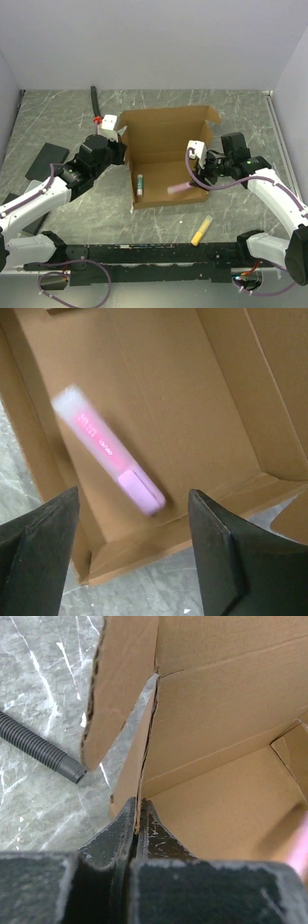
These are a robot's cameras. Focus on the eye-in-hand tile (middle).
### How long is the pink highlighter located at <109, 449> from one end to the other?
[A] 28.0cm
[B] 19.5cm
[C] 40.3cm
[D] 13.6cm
[D] 13.6cm

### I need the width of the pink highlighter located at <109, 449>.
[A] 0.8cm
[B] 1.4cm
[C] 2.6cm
[C] 2.6cm

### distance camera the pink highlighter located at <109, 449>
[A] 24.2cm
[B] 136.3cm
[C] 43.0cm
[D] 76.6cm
[A] 24.2cm

